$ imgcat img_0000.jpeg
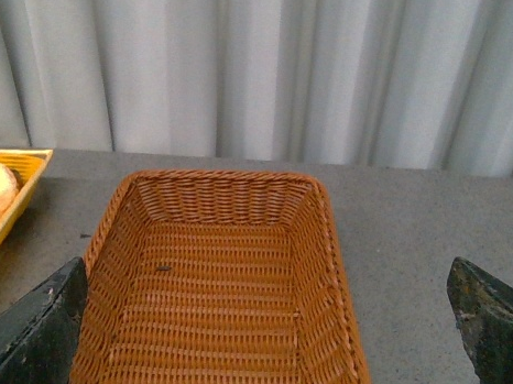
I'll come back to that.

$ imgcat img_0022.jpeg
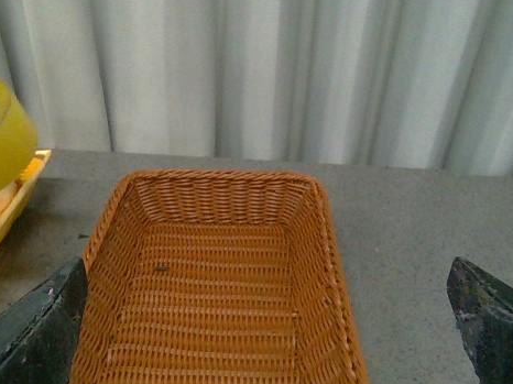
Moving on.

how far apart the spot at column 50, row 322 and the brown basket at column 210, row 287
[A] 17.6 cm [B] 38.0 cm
[B]
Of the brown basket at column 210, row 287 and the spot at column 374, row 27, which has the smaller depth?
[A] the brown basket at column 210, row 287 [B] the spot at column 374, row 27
[A]
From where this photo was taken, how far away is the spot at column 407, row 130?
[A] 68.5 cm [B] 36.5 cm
[A]
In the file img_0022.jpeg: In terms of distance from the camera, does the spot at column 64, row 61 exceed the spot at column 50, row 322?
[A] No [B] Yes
[B]
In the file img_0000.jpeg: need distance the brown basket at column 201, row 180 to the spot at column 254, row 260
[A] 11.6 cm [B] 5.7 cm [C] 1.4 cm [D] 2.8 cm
[A]
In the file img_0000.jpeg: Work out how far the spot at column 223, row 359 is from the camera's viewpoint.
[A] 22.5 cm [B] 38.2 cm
[B]
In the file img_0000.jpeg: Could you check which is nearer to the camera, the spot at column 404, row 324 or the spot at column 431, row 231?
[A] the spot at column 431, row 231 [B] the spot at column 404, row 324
[B]
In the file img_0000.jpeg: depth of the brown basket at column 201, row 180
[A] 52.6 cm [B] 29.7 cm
[A]
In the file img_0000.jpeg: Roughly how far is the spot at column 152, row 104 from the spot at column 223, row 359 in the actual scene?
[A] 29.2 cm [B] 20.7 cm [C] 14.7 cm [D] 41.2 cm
[D]
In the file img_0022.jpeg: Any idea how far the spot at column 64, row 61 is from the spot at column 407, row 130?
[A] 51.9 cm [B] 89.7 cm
[A]
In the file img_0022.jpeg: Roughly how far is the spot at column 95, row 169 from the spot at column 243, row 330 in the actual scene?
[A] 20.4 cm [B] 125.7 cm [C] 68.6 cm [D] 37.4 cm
[D]
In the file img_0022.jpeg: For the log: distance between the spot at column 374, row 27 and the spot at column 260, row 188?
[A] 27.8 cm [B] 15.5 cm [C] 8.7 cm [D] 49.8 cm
[A]
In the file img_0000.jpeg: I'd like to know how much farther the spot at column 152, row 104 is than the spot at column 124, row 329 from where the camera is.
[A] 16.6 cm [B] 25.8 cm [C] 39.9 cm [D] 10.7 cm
[B]
